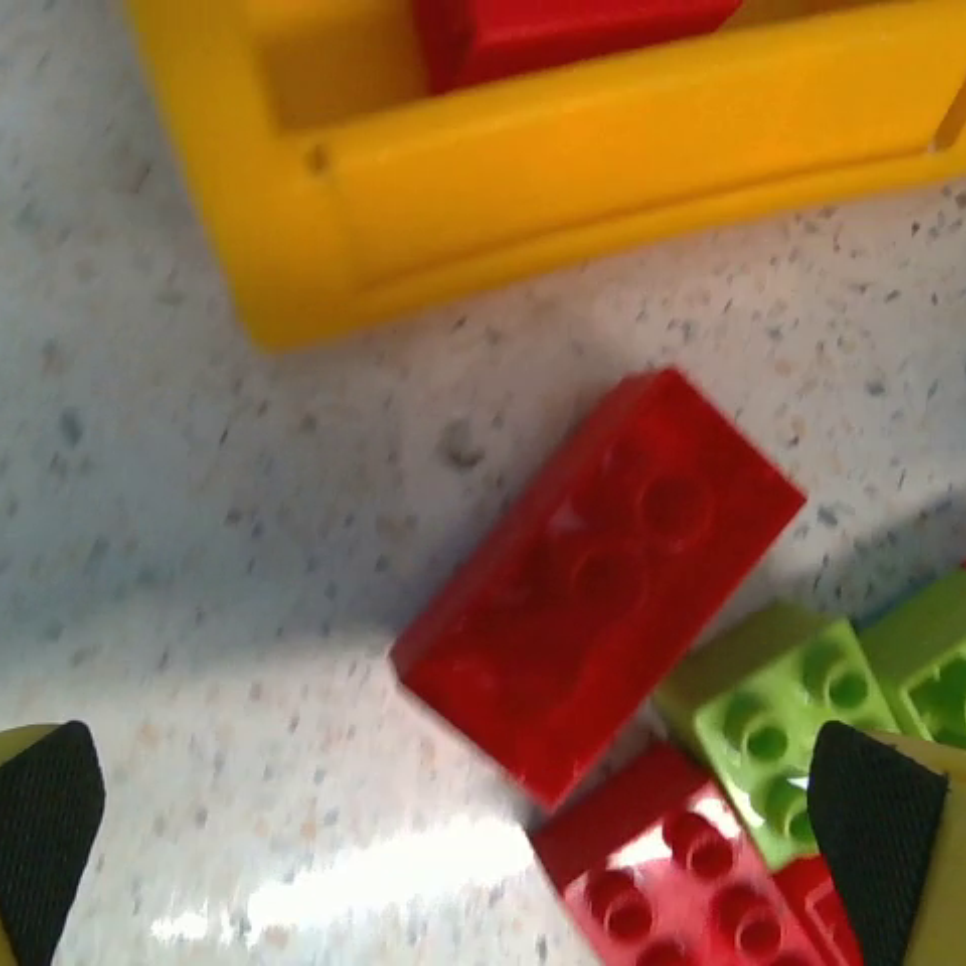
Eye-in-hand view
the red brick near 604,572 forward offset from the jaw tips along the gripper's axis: 1.5 inches
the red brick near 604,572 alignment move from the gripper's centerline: right 0.9 inches, up 0.1 inches
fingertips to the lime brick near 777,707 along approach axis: 1.2 inches
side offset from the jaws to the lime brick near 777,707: right 2.1 inches
